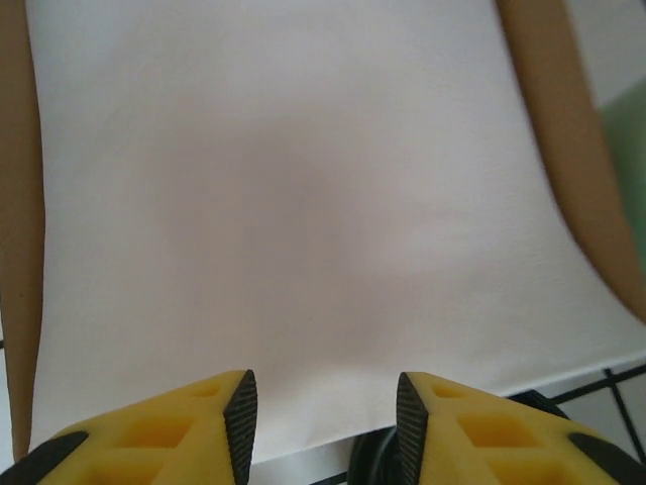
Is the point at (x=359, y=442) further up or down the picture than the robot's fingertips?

The point at (x=359, y=442) is further down in the picture.

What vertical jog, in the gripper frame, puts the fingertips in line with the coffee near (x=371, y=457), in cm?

The gripper should go 7.2 cm down.

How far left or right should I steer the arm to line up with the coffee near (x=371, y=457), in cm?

My estimate is 1.8 cm to the right.

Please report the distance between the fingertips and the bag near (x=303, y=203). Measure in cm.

My estimate: 8.4 cm.

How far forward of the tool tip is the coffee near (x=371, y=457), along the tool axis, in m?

About 0.034 m along the axis.

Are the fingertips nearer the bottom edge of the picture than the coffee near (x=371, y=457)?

No.

